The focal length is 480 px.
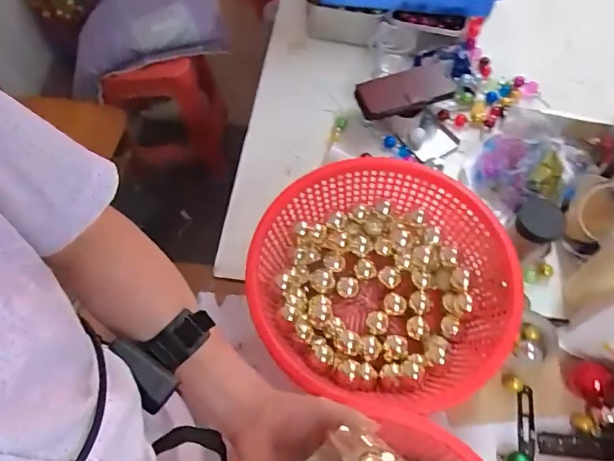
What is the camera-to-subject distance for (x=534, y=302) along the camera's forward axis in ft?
2.57

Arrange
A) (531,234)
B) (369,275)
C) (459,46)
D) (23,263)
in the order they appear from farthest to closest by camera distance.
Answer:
(459,46) > (369,275) > (531,234) > (23,263)

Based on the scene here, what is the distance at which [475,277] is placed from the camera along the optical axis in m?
0.74

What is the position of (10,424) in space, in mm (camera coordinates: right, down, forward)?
(-156, 102, 255)

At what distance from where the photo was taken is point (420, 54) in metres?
0.98

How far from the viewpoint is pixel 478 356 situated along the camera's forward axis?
0.64 meters

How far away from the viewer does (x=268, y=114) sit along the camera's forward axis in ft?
3.33

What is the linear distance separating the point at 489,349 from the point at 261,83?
718 millimetres

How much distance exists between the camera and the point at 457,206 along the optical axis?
72.7cm

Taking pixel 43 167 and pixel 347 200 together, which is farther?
pixel 347 200

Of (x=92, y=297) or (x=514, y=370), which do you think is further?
(x=514, y=370)

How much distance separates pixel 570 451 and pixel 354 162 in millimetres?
510

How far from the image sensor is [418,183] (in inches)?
29.17

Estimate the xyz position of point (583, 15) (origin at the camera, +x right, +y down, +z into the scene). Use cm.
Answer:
(75.3, -58.4, 131.5)

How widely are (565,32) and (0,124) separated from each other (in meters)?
1.50

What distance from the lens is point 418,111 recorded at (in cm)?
88.9

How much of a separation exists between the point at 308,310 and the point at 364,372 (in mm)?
119

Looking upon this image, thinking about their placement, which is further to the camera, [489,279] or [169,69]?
[169,69]

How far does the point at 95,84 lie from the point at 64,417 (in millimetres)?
1254

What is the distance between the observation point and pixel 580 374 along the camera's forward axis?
687 millimetres

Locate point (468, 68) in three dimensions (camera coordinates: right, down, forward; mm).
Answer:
(316, -318, 949)

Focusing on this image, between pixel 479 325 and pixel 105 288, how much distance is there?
0.50m

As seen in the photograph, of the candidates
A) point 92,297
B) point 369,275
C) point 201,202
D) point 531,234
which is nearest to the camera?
point 92,297
